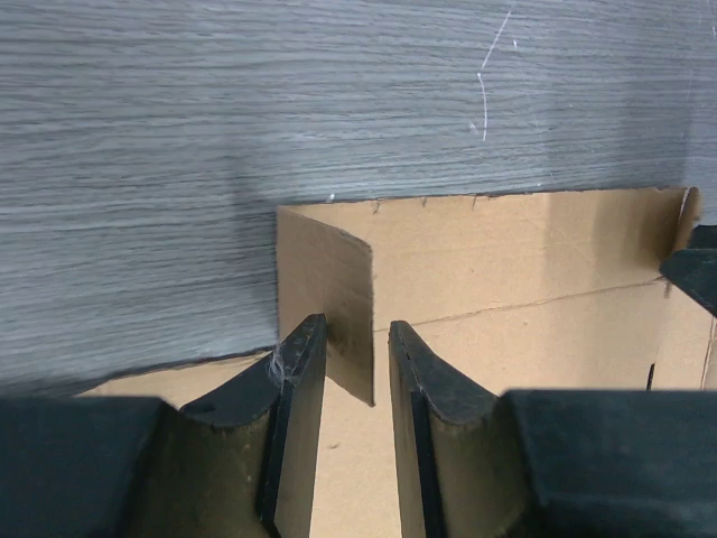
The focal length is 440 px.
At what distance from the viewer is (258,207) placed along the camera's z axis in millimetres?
167

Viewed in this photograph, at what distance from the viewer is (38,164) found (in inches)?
5.35

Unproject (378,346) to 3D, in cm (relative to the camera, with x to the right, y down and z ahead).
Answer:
(0.9, 3.5, 20.4)

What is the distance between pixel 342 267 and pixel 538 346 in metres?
0.161

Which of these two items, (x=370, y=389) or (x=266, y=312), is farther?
(x=266, y=312)

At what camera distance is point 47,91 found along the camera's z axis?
0.435 feet

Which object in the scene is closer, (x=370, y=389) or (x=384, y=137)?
(x=370, y=389)

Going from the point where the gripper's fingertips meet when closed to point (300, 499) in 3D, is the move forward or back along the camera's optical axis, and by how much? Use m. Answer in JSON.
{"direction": "back", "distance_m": 0.058}

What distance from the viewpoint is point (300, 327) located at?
0.131 meters

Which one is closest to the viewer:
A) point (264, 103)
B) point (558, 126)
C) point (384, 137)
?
point (264, 103)

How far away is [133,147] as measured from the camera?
0.477ft

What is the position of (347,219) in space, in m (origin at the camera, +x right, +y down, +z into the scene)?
(-0.005, -0.021, 0.182)

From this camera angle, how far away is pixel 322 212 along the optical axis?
0.176m

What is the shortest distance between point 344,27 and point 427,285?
4.47 inches

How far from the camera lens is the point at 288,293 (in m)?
0.170

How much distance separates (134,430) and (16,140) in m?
0.142

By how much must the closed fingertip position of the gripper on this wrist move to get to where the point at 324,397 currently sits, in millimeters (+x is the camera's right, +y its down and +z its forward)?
(-14, 40, 48)

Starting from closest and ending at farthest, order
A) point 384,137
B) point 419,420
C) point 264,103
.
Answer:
point 419,420, point 264,103, point 384,137

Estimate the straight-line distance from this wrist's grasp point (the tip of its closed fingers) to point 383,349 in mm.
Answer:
60

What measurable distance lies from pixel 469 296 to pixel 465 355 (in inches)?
1.27

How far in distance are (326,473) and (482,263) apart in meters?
0.126

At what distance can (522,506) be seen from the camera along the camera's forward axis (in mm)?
35

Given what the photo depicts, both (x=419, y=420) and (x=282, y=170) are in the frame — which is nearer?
(x=419, y=420)

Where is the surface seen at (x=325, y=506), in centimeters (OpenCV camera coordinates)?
(-1.7, 11.5, 21.3)

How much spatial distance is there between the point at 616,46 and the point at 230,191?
20.6cm

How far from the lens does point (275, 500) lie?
66 millimetres

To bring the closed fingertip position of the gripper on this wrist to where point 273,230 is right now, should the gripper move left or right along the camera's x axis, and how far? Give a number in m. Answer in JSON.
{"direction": "left", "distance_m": 0.031}
